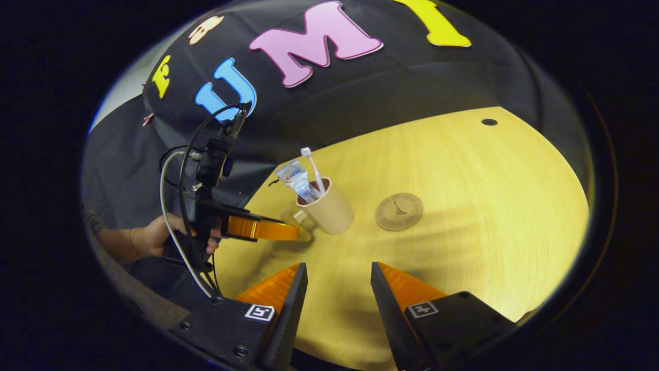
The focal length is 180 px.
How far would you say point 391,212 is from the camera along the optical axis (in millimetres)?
288

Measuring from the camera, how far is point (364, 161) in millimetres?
485

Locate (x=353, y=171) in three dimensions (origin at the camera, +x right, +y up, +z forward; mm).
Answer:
(66, 45, 475)

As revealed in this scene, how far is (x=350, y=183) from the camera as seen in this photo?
43.5 centimetres

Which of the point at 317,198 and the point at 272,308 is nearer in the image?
the point at 272,308

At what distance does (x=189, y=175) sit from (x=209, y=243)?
1009mm

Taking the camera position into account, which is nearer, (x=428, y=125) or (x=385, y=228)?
(x=385, y=228)

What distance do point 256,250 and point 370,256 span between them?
0.326 meters

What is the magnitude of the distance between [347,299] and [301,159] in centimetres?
68.4

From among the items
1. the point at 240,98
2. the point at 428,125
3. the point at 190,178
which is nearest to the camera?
the point at 428,125

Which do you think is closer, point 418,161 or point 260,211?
point 418,161

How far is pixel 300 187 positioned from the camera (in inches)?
11.30

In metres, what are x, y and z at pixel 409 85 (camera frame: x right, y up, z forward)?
(0.247, 0.355, 0.412)

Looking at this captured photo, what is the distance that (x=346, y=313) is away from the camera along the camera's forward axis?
0.571 ft

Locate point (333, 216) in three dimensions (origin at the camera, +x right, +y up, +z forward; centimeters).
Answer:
(0.8, -6.3, 30.6)

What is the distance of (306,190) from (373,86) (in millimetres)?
436

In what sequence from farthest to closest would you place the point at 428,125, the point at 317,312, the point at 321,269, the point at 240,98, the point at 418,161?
the point at 240,98, the point at 428,125, the point at 418,161, the point at 321,269, the point at 317,312

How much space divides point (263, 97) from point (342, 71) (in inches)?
12.08

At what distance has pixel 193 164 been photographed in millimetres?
840

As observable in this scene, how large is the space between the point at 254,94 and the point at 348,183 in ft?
1.702

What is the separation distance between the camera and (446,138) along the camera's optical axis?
361 millimetres

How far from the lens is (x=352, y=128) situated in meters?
0.614

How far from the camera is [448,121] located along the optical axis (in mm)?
413
